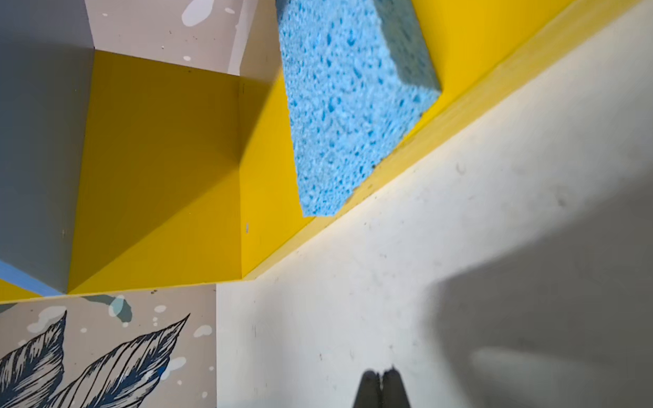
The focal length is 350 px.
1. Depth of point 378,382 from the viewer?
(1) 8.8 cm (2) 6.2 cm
1
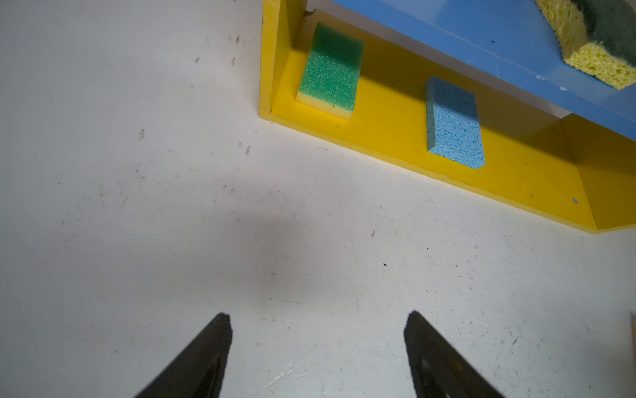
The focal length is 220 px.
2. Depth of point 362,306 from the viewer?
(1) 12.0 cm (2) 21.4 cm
2
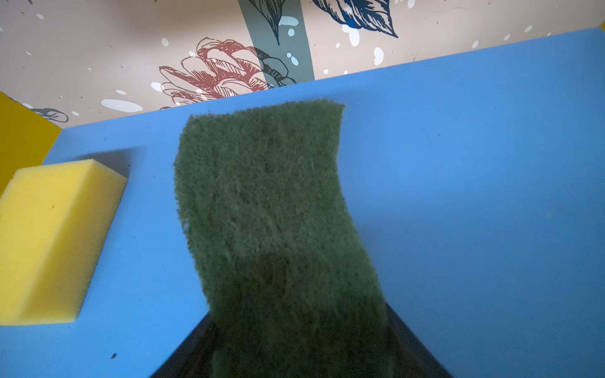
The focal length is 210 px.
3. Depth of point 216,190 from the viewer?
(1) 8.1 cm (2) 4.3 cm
1
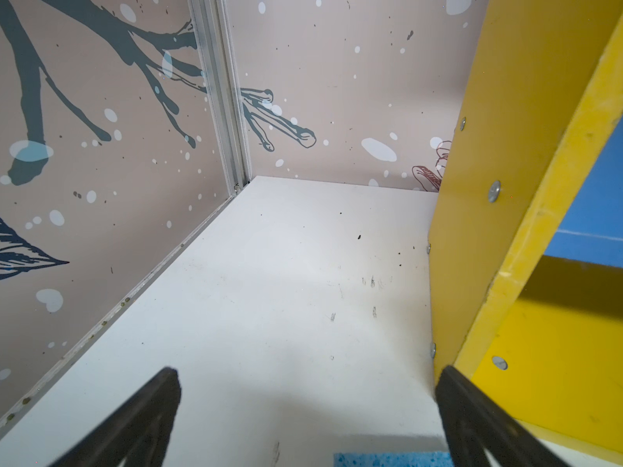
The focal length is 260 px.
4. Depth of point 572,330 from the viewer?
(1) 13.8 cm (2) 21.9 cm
2
